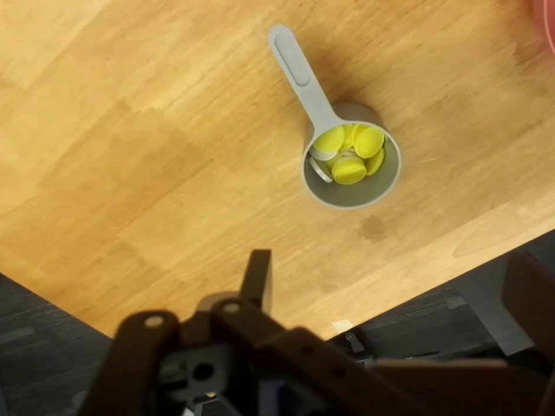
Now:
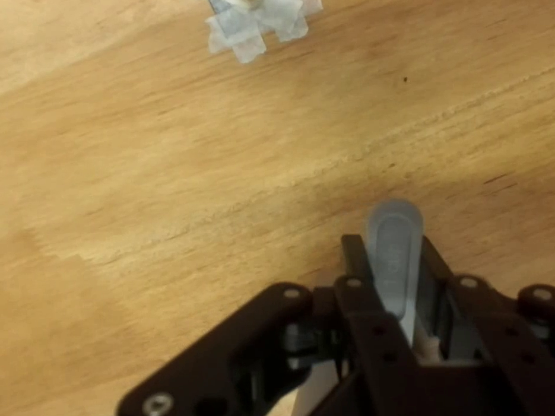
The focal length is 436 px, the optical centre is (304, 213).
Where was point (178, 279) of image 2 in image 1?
[207, 107]
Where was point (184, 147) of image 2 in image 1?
[187, 27]
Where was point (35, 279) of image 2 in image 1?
[133, 127]
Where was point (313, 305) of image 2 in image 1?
on the gripper
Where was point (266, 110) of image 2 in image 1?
out of view
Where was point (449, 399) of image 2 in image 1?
on the gripper
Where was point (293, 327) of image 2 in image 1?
on the gripper
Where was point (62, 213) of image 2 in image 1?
[136, 84]
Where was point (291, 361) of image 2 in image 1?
on the gripper
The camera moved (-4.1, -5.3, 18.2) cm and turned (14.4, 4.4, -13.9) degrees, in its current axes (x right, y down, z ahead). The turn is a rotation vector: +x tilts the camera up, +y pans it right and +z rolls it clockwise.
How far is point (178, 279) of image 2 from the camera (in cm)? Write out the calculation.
In image 1: (207, 107)
Lens distortion: small
Without the rotation = (207, 107) rotated by (-14.4, -4.4, 13.9) degrees = (190, 193)
Disparity in y = 193 - 279 = -86 px
Pixels from centre = 193 - 213 = -20 px
Depth = (focal length × move down - pixels from centre × move ahead) / disparity = (436 × (-5.3) - (-20) × 18.2) / (-86) = (-2310.8 - (-364)) / (-86) = -1946.8 / (-86) = 22.6 cm
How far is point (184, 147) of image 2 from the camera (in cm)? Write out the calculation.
In image 1: (187, 27)
Lens distortion: small
Without the rotation = (187, 27) rotated by (-14.4, -4.4, 13.9) degrees = (194, 118)
Disparity in y = 118 - 147 = -29 px
Pixels from centre = 118 - 213 = -95 px
Depth = (focal length × move down - pixels from centre × move ahead) / disparity = (436 × (-5.3) - (-95) × 18.2) / (-29) = (-2310.8 - (-1729)) / (-29) = -581.8 / (-29) = 20.1 cm
